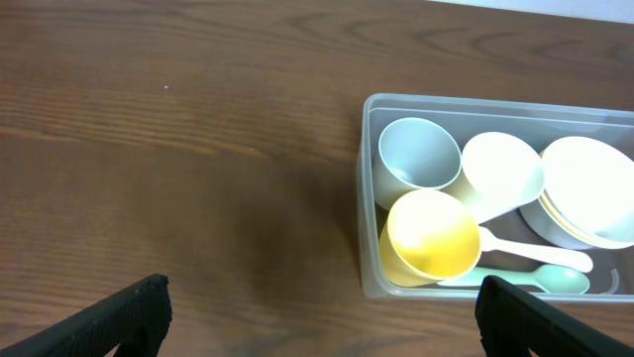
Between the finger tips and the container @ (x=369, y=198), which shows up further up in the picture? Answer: the container @ (x=369, y=198)
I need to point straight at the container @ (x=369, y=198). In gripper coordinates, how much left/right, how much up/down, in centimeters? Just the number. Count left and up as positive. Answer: (-4.0, -5.3)
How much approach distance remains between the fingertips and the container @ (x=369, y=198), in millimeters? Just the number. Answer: 150
